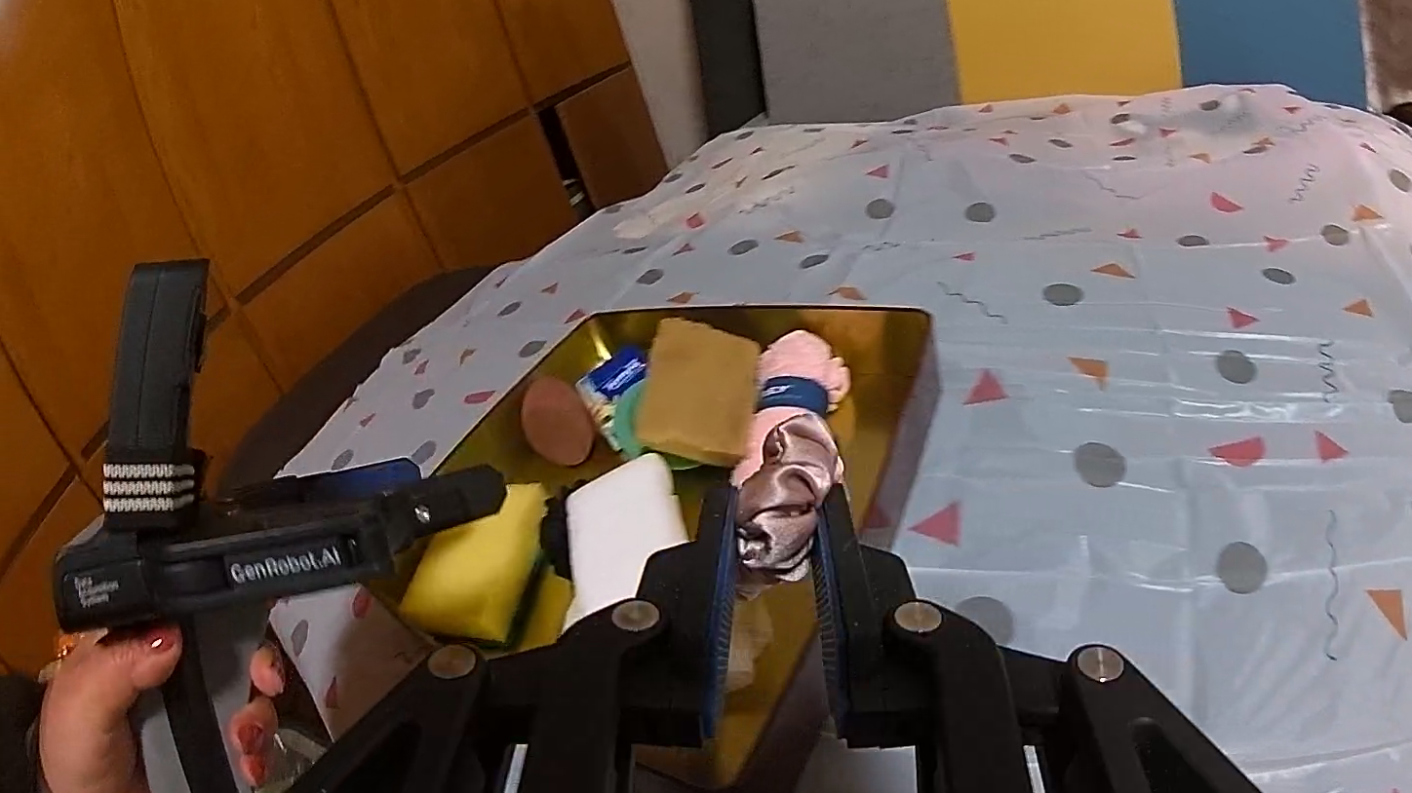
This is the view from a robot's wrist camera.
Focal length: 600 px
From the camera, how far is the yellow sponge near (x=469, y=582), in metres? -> 0.286
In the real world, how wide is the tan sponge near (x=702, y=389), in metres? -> 0.059
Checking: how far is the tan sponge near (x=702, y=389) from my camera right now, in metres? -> 0.313
